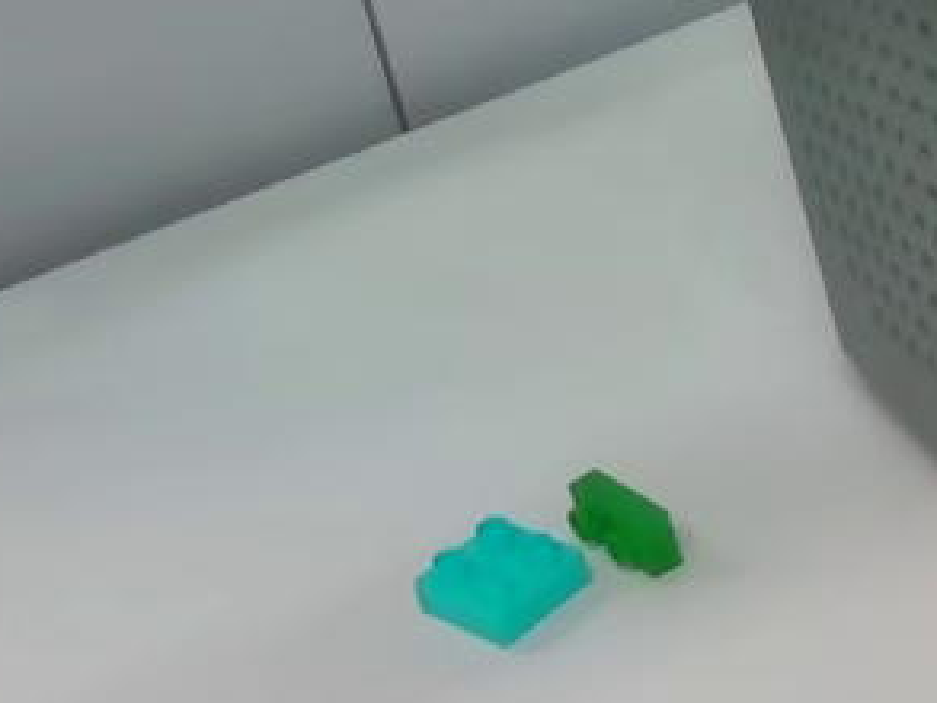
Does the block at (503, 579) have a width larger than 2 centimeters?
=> yep
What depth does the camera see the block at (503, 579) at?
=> roughly 488 millimeters
